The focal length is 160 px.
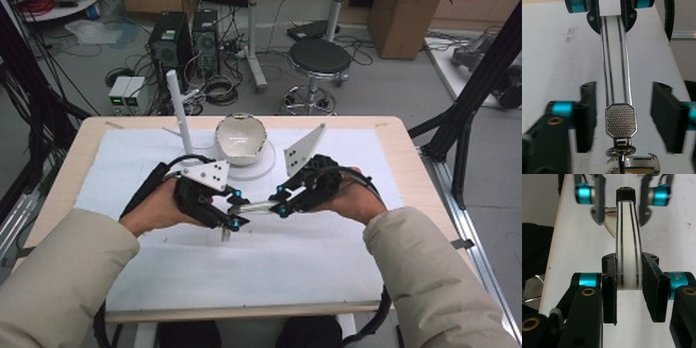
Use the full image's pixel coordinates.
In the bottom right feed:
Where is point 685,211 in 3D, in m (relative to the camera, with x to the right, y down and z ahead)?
(0.155, -0.101, 0.314)

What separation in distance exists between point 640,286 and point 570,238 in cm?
22.9

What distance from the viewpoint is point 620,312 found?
0.244 metres

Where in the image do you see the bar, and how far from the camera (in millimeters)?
(627, 239), 104 millimeters

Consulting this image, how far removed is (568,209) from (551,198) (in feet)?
3.140

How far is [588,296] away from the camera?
0.066m

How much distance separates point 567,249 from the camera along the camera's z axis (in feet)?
0.945

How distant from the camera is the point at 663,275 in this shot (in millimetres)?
75

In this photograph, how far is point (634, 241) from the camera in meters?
0.102

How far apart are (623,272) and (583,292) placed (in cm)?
3.3

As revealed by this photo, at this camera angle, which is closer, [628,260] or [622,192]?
[628,260]

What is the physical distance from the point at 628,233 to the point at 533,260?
395 millimetres

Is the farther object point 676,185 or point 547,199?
point 547,199

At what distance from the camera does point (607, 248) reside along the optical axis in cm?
28.6

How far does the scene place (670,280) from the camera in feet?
0.238

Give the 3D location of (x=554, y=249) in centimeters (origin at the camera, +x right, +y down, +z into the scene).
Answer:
(-9.9, -2.0, 28.8)

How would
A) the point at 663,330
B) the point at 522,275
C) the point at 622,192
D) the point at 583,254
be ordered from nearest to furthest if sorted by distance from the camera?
the point at 622,192
the point at 663,330
the point at 583,254
the point at 522,275

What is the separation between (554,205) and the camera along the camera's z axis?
112.3cm
